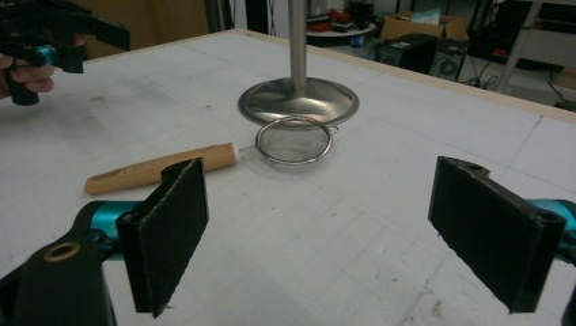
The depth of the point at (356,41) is two hundred ninety-three centimetres.
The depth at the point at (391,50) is one hundred fifty-nine centimetres.
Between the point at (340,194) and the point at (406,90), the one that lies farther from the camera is the point at (406,90).
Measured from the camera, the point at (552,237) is six centimetres away.
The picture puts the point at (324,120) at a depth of thirty-two centimetres.
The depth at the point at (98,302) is four centimetres.
